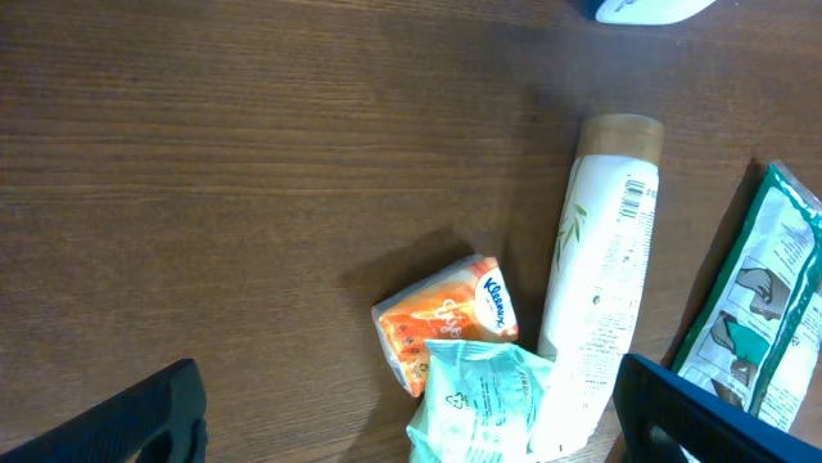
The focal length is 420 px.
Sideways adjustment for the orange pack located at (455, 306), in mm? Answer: right by 24mm
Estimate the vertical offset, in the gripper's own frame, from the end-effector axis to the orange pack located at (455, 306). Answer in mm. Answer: down by 63mm
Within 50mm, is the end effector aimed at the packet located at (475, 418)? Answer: no
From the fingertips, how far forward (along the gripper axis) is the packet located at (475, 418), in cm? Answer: 7.9cm
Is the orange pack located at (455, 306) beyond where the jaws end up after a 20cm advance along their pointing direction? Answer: no
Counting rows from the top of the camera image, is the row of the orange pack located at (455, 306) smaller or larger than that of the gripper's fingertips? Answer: smaller
